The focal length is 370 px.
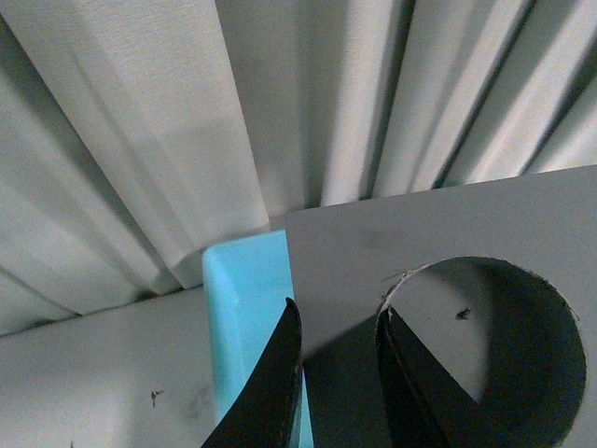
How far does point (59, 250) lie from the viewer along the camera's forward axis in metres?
0.313

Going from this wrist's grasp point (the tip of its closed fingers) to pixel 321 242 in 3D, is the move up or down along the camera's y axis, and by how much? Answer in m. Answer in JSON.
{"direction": "up", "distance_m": 0.018}

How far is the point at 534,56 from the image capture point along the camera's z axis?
28.3 centimetres

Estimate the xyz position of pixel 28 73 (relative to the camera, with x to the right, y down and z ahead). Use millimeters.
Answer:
(-148, -86, 203)

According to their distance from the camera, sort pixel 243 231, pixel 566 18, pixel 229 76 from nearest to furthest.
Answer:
pixel 229 76
pixel 566 18
pixel 243 231

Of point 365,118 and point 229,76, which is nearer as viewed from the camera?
point 229,76

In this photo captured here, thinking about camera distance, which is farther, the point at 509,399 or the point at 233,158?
the point at 233,158

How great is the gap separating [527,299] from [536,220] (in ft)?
0.076

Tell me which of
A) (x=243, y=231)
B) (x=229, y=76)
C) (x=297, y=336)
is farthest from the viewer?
(x=243, y=231)

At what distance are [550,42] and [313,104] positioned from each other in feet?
0.585

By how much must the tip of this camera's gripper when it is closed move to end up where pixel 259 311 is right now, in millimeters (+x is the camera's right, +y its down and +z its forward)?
(-53, 71, 320)

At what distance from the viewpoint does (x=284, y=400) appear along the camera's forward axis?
0.218ft

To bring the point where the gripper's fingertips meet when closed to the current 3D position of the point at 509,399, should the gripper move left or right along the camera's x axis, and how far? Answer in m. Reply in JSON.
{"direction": "right", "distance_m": 0.049}

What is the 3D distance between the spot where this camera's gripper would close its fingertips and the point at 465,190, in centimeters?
5.1

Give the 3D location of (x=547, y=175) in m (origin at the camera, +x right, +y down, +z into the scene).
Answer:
(0.072, -0.016, 0.107)

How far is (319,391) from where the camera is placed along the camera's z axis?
0.308 ft

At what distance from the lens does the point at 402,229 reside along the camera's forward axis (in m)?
0.103

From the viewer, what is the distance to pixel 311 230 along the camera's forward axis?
0.347 ft

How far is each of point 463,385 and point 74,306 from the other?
421 millimetres

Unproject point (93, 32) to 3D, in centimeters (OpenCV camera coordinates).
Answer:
(-9.7, -9.3, 17.4)

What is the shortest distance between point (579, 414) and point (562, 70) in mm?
314

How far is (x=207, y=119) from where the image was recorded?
0.245 m

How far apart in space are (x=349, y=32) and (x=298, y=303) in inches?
7.94

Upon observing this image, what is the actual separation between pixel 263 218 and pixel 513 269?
0.921ft

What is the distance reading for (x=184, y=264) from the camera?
1.242 feet

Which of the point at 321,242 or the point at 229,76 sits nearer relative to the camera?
the point at 321,242

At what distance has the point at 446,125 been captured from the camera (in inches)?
12.63
